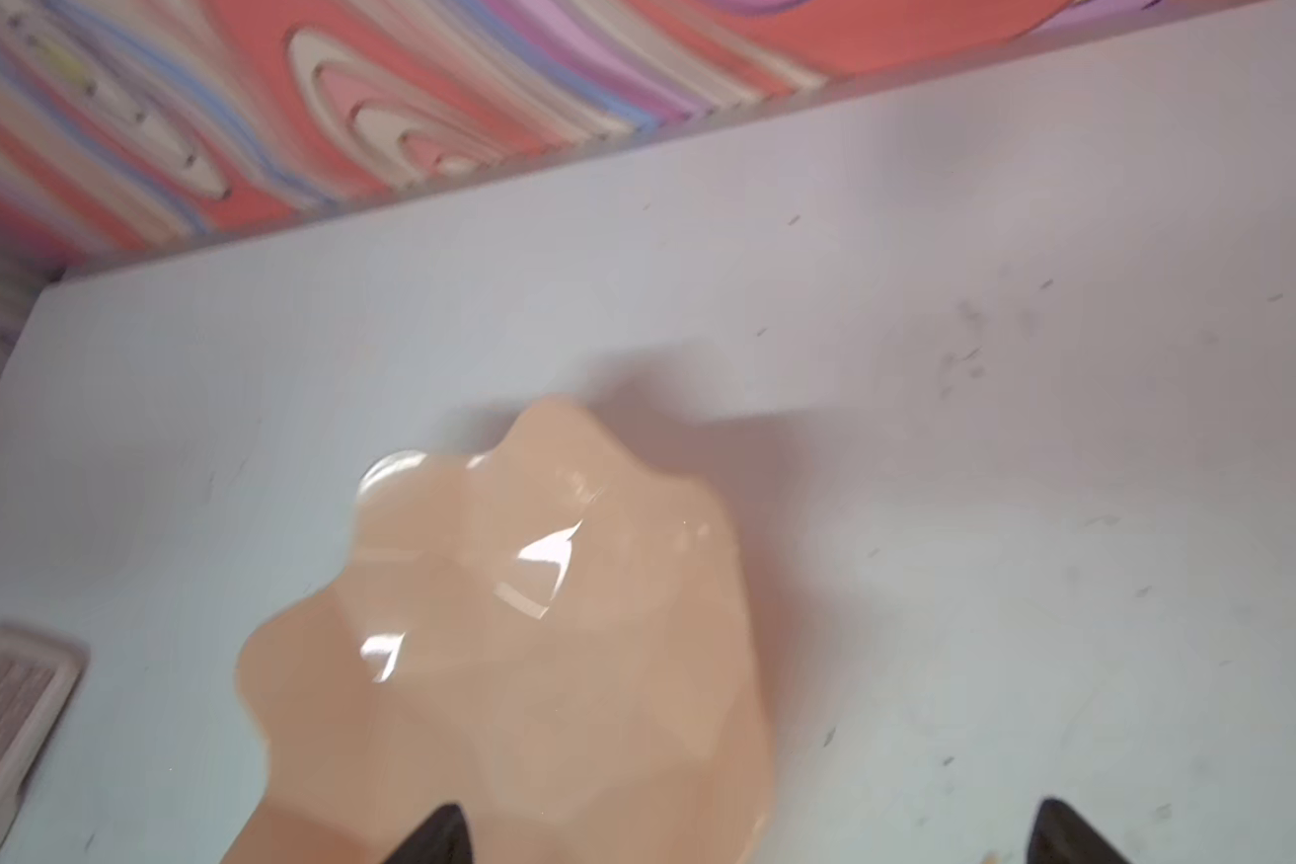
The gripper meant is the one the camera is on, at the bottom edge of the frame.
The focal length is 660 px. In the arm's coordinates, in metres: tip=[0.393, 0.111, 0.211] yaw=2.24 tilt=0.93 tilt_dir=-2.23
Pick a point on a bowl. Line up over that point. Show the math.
Bowl: pixel (506, 671)
Where the gripper would land: (886, 798)
Offset right in the picture ≈ -0.182 m
Offset up in the picture ≈ 0.053 m
Picture right, in the arm's axes = (cos(yaw), sin(yaw)) = (cos(2.24), sin(2.24)) = (-0.620, 0.784)
Picture up, in the arm's axes = (-sin(yaw), cos(yaw)) = (-0.784, -0.620)
Move = offset right × picture right + offset up × picture up = -0.182 × (-0.620, 0.784) + 0.053 × (-0.784, -0.620) = (0.071, -0.176) m
New position = tip + move = (0.393, 0.111) + (0.071, -0.176) = (0.464, -0.065) m
Length of the move = √(0.071² + (-0.176)²) = 0.190 m
Lined up before the move (within 0.02 m)? 0.190 ≥ 0.02, so no
